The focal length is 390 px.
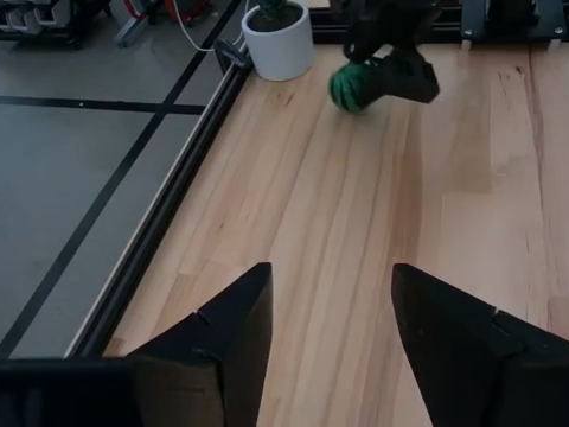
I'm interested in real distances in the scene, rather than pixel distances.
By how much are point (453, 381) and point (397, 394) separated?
259 millimetres

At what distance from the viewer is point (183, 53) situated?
234.8cm

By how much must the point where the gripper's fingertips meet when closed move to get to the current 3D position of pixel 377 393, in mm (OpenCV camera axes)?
(60, 124, 193)

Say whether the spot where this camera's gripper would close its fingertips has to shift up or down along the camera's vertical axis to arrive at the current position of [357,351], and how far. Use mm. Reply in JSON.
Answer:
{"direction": "down", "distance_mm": 98}

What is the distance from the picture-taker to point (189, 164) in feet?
1.570

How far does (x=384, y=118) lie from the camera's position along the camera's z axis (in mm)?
479

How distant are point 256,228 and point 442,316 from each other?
35.2cm

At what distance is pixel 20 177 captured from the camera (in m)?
1.945

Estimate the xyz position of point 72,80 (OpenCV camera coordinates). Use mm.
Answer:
(-1306, -824, 2414)

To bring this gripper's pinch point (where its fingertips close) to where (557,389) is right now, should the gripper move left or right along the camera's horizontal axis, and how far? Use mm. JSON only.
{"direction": "right", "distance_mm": 20}

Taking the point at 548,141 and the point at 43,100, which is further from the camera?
the point at 43,100

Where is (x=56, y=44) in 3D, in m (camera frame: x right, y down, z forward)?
(-1.579, -1.171, 2.709)

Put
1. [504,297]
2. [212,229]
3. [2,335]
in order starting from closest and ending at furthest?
[504,297], [212,229], [2,335]

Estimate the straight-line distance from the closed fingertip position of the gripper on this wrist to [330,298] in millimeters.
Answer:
257

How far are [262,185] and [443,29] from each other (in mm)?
346

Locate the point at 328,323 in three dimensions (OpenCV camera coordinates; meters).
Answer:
(0.040, 0.099, 0.344)

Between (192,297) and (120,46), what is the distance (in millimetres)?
2646

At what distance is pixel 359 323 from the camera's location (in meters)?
0.338

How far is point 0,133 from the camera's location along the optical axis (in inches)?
86.98

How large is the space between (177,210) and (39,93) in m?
2.486

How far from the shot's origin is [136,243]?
42.0cm

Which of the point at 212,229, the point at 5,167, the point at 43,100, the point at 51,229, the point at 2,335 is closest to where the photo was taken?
the point at 212,229

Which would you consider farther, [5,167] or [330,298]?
[5,167]

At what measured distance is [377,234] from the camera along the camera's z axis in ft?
1.264

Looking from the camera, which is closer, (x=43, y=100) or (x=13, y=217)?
(x=13, y=217)

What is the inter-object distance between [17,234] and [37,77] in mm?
1319

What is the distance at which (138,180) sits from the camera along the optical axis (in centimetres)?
176.0
